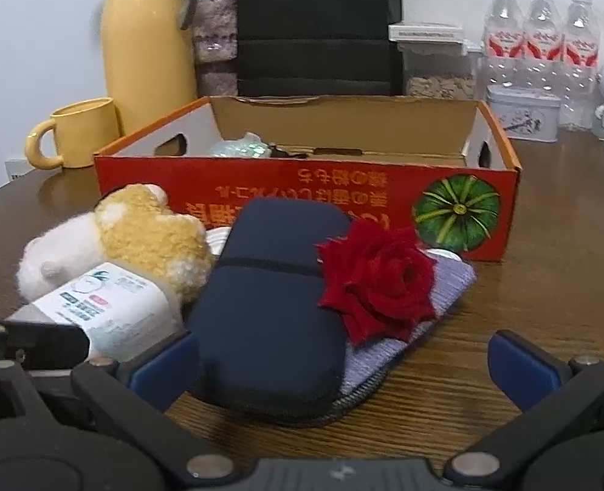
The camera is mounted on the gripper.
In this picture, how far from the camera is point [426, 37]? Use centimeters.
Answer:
around 49 cm
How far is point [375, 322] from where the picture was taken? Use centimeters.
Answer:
around 19 cm
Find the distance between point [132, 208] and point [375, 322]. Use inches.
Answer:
around 7 in
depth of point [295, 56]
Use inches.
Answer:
around 24 in
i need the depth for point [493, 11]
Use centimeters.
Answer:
around 54 cm
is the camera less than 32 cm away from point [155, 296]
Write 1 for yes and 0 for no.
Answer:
1
